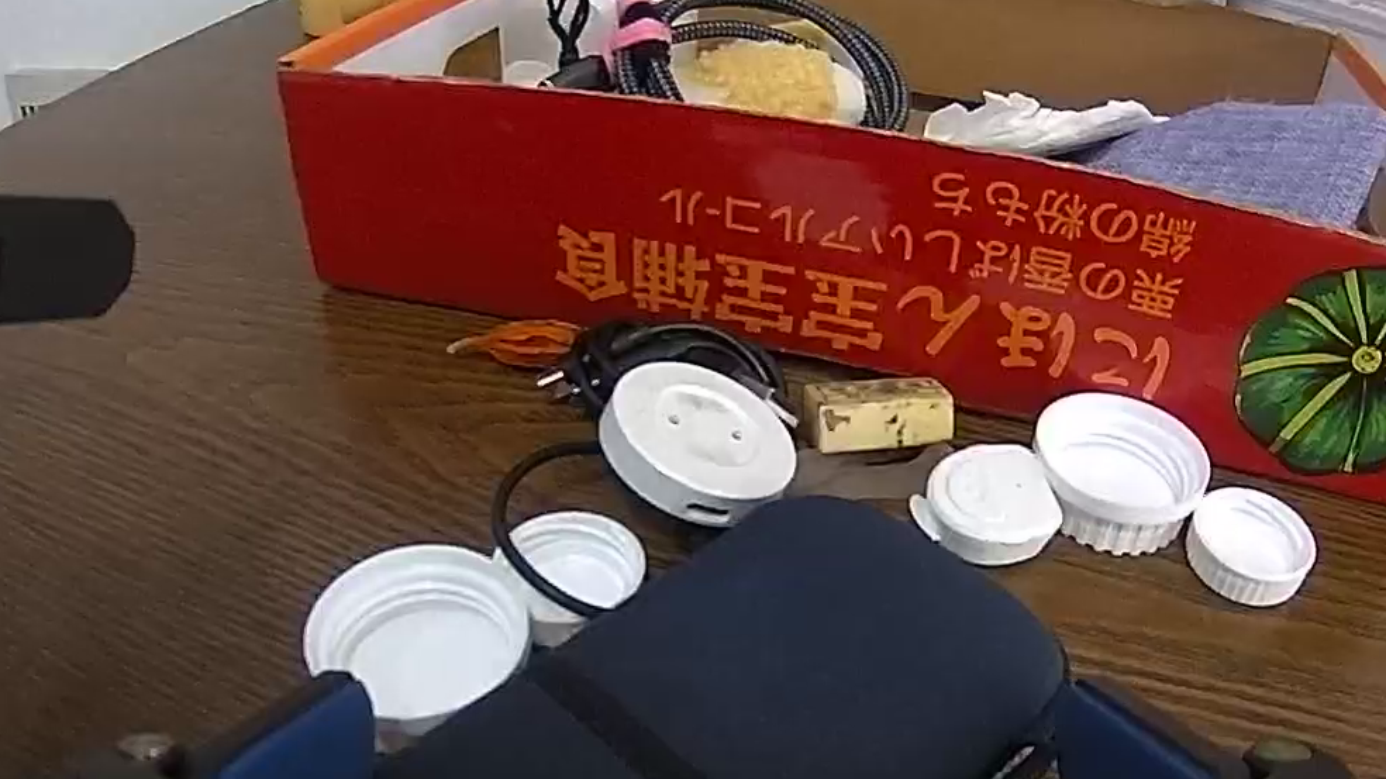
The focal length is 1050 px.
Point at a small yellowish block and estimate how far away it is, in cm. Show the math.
Pixel: (881, 414)
Endpoints: (805, 419), (953, 413)
Apparent span = sqrt((953 - 805)**2 + (419 - 413)**2) = 148 px
True span ~ 3.4 cm
Distance from the camera = focal length * true span / apparent span = 1050 * 3.4 / 148 = 24.1 cm
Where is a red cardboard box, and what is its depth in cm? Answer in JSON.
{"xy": [857, 250], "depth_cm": 23.9}
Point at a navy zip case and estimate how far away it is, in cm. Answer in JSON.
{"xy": [719, 717], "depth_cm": 15.0}
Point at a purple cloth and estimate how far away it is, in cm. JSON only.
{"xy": [1254, 159], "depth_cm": 26.1}
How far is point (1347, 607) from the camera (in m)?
0.207
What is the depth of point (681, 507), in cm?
20.3
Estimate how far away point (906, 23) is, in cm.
42.0
